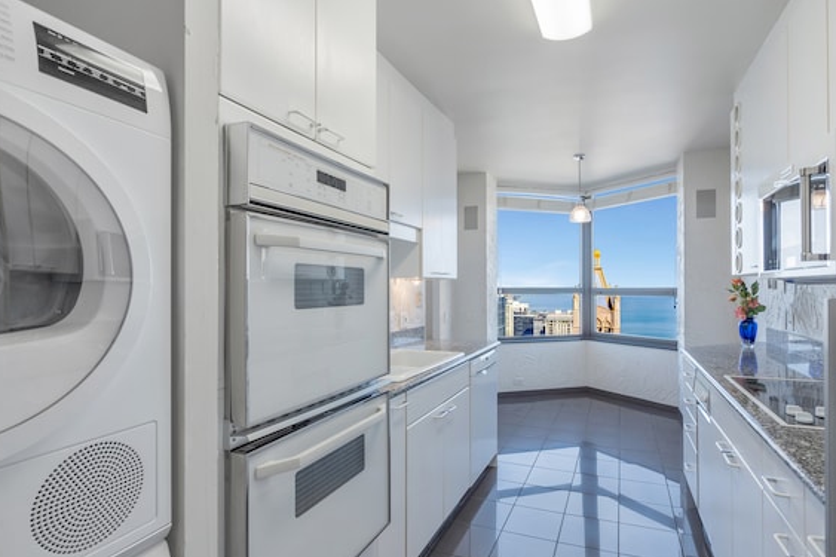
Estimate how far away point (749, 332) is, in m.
3.055
